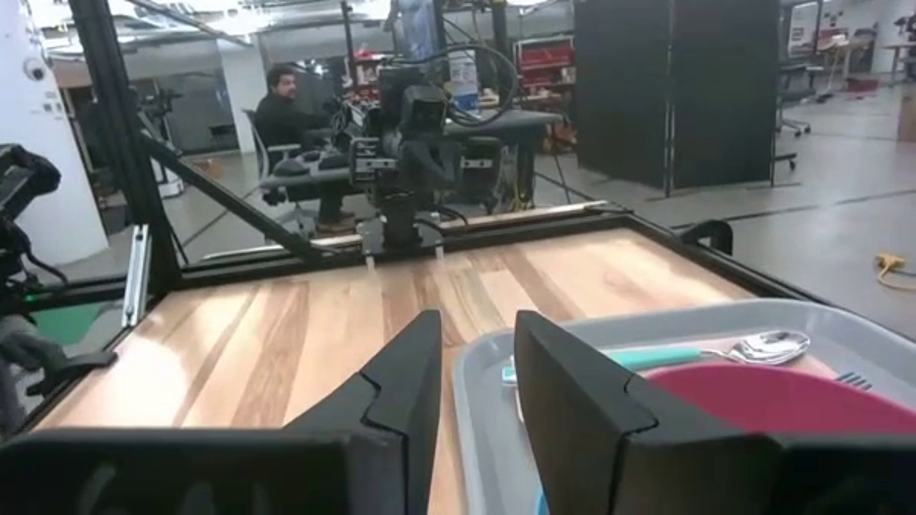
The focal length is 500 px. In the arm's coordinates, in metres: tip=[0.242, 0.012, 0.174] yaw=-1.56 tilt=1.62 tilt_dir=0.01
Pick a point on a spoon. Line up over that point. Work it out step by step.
Spoon: at (772, 348)
Where the gripper would land: below the image
Offset right in the image ≈ 0.261 m
Offset up in the image ≈ 0.267 m
Image right, in the arm's axes = (cos(yaw), sin(yaw)) = (cos(-1.56), sin(-1.56)) = (0.011, -1.000)
Image up, in the arm's axes = (-sin(yaw), cos(yaw)) = (1.000, 0.011)
Move = offset right × image right + offset up × image up = 0.261 × (0.011, -1.000) + 0.267 × (1.000, 0.011) = (0.270, -0.258) m
Goal = tip + move = (0.242, 0.012) + (0.270, -0.258) = (0.512, -0.246) m
Length of the move = √(0.270² + (-0.258)²) = 0.373 m
Lined up before the move (within 0.02 m)? 0.373 ≥ 0.02, so no
